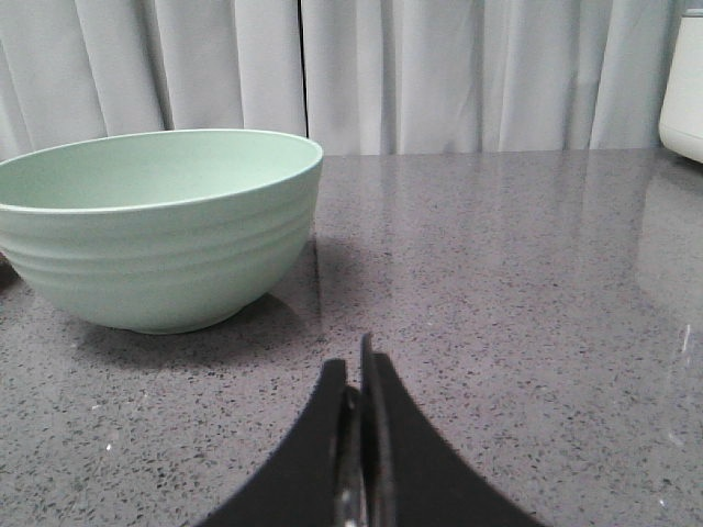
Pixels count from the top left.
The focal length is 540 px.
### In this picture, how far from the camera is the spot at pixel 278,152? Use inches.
Its depth is about 15.5 in.

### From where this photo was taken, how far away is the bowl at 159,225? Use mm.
245 mm or so.

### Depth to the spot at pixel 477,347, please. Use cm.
Maybe 30.2 cm.

